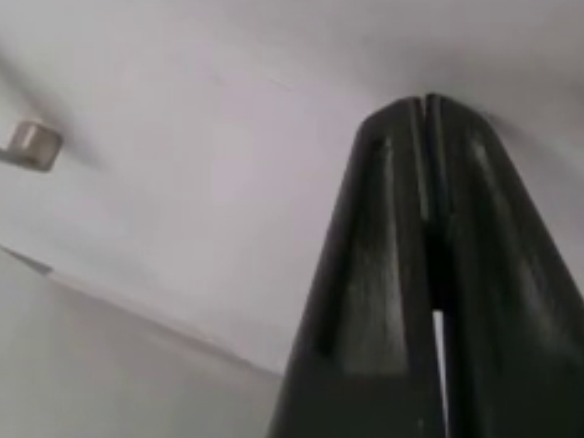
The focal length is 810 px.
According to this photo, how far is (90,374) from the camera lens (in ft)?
2.88

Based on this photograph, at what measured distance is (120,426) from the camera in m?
0.87

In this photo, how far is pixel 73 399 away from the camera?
879mm

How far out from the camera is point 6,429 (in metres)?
0.88

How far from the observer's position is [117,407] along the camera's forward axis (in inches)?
34.27

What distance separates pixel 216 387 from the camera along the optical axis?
85.4 cm
